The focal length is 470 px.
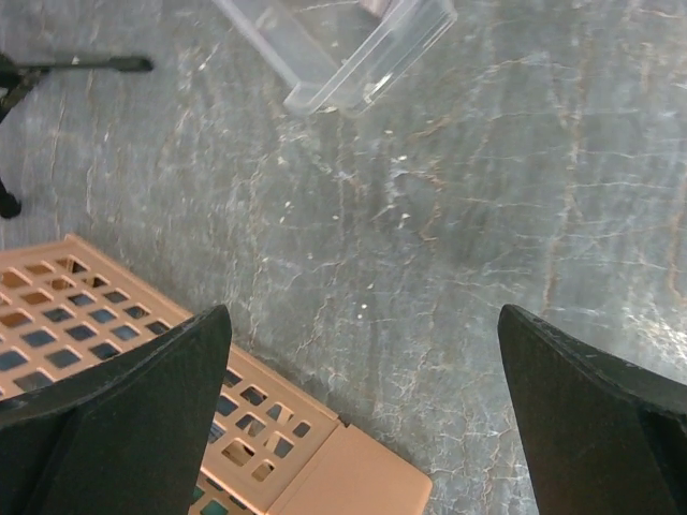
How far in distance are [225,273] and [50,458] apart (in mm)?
254

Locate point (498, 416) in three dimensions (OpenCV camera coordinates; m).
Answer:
(0.088, 0.090, 0.257)

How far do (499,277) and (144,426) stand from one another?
19.2 cm

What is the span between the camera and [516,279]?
0.779 feet

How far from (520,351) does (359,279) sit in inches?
6.19

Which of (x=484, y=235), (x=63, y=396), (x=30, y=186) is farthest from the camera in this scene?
(x=30, y=186)

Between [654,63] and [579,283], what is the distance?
0.342ft

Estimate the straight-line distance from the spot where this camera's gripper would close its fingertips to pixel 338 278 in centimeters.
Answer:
13.4

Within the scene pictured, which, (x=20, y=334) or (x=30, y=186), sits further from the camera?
(x=30, y=186)

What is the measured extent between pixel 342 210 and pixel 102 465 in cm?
20.6

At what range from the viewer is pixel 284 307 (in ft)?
0.998

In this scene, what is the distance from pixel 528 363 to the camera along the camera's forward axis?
0.118 meters

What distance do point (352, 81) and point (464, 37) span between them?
0.063m

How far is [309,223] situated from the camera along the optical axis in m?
0.283

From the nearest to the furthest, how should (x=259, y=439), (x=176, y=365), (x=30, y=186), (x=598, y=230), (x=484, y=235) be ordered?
(x=176, y=365), (x=598, y=230), (x=484, y=235), (x=259, y=439), (x=30, y=186)

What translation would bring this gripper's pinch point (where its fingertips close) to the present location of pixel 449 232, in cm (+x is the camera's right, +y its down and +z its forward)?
(5.0, -3.3, 9.9)

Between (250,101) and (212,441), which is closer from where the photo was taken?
(212,441)

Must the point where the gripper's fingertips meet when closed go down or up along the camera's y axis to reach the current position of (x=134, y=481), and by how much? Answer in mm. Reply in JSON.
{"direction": "down", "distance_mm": 24}

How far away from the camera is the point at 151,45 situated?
0.306 meters

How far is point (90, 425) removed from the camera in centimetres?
7.7

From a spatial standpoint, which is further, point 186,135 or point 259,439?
point 186,135

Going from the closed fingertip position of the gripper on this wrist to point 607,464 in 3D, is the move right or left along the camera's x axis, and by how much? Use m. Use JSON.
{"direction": "right", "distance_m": 0.040}

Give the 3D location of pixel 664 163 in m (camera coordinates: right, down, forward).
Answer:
(0.144, -0.042, 0.199)

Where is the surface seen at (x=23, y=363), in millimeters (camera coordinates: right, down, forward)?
(-169, 56, 254)

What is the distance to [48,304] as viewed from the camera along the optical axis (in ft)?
0.981

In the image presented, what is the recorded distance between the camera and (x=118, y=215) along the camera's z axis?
0.350m

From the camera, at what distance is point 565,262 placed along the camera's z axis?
225 mm
